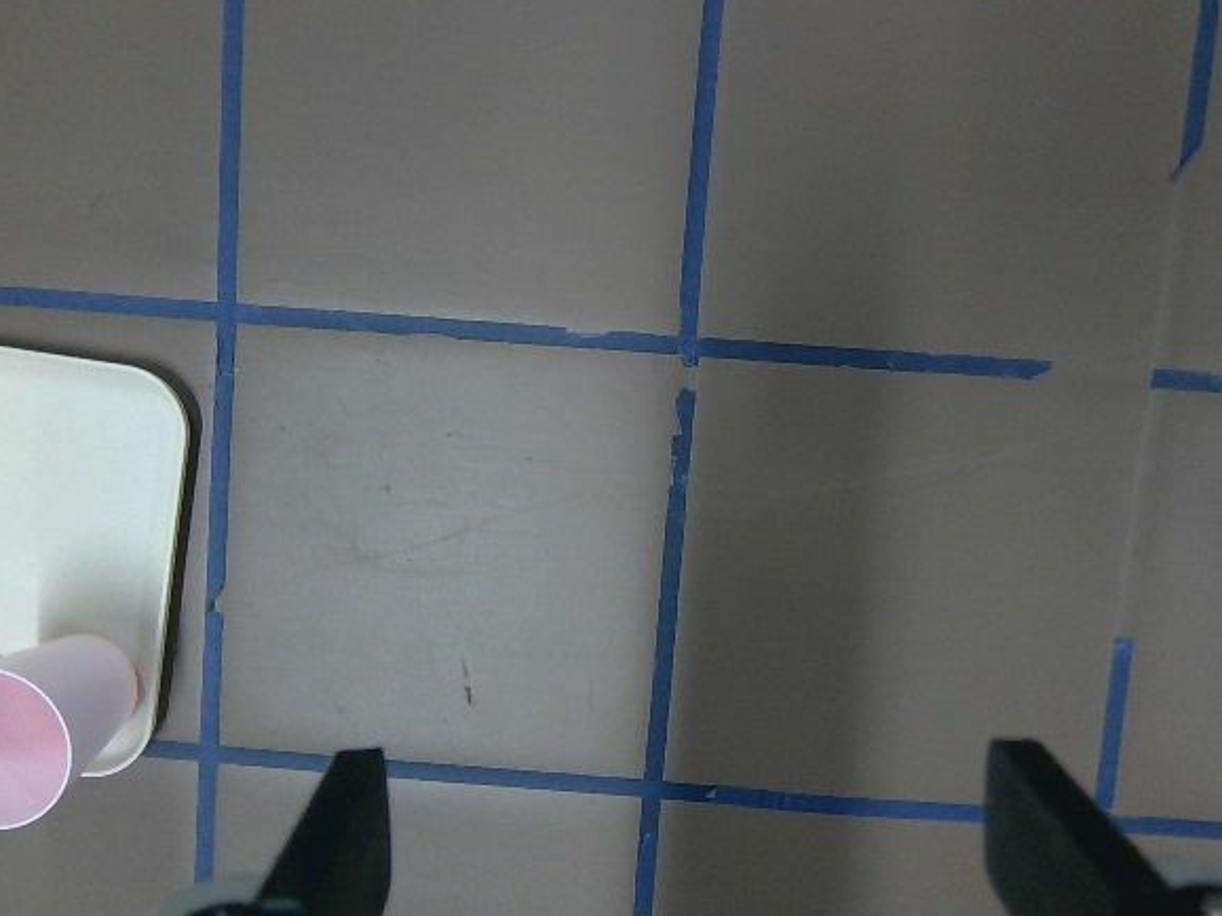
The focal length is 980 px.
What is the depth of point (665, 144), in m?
0.50
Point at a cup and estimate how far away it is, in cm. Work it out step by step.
Position in the image: (15, 727)
Edge pixels: (6, 657), (52, 804)
Apparent span = √((52 − 6)² + (804 − 657)²) = 154 px
Actual span ≈ 7.1 cm
Distance from the camera = focal length × actual span ÷ apparent span = 980 × 7.1 ÷ 154 = 45.2 cm
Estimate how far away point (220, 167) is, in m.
0.50
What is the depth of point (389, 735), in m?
0.53
